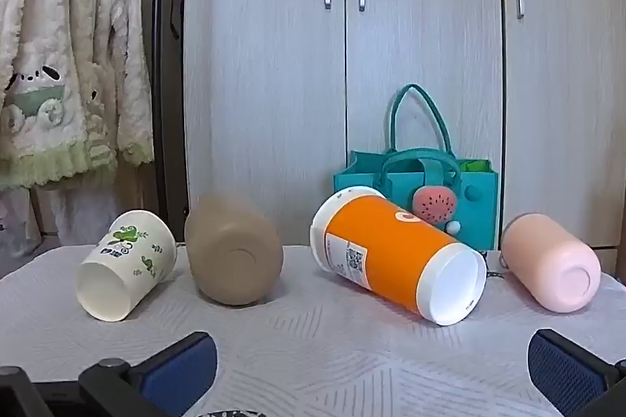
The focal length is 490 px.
**Question:** Taking horizontal pixel position as a number rising toward the right, does the pink cup at pixel <552, 261> score higher than the tan cup at pixel <233, 250>?
**Answer:** Yes

**Question:** If the tan cup at pixel <233, 250> were turned to face away from the pink cup at pixel <552, 261>, which way would it face in the image, right or left?
**Answer:** Left

